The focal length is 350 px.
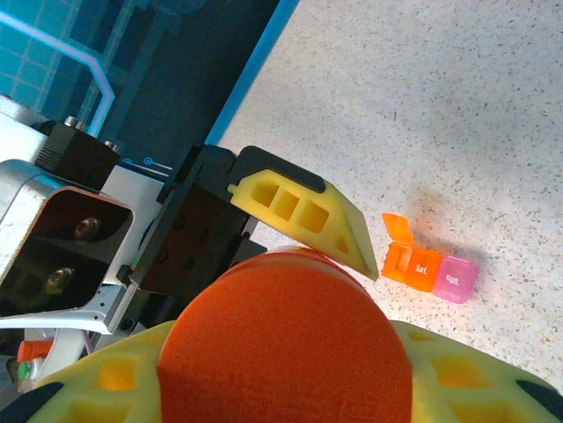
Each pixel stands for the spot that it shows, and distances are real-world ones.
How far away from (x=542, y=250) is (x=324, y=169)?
27.5 cm

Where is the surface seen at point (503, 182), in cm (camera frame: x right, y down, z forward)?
(21.0, -3.1, 32.5)

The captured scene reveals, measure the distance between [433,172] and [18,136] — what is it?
1.202ft

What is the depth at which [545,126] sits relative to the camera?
1.021 ft

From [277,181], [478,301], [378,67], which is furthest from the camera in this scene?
[378,67]

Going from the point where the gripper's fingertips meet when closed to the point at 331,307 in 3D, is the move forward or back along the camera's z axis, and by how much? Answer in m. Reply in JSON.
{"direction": "back", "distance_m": 0.027}

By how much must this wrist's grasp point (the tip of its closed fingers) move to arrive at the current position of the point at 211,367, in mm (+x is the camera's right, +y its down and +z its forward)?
(-15, -5, -27)

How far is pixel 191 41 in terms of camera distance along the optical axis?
657mm

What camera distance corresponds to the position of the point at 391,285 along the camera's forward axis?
1.241 feet

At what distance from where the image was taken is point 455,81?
15.06 inches

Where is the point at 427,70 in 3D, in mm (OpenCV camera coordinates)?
(174, -173, 410)

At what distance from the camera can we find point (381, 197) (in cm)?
41.5

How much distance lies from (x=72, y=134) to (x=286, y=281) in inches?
3.36

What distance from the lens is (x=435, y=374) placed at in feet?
0.208

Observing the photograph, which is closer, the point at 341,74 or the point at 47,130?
the point at 47,130

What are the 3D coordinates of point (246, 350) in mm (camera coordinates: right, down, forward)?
(-7, 26, 66)

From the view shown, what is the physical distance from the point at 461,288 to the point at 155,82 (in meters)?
0.630

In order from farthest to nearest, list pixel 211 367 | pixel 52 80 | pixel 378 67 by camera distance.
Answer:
pixel 52 80 → pixel 378 67 → pixel 211 367

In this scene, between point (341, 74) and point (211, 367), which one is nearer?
point (211, 367)

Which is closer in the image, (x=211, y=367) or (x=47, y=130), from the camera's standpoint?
(x=211, y=367)

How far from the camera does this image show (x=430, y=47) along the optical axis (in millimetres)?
415

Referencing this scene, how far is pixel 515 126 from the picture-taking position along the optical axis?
0.328 meters

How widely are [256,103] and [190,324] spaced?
630 mm

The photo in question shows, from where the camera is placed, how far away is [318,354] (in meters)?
0.065

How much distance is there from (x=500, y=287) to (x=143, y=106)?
2.162 feet

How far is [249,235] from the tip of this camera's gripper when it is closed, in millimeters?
101

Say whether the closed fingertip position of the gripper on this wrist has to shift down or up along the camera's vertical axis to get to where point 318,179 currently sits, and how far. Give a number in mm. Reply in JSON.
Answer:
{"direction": "up", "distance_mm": 48}
